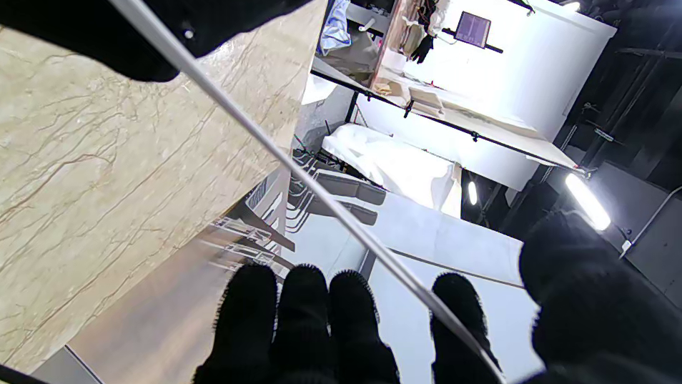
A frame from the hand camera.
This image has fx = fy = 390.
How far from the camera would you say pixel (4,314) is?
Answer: 35.1 cm.
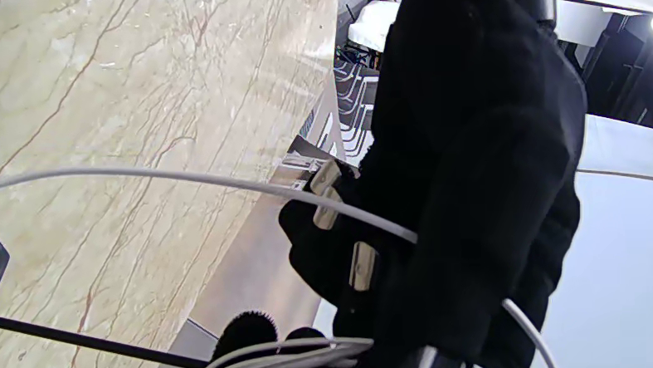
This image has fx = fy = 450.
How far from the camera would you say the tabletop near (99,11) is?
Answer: 30.0 cm.
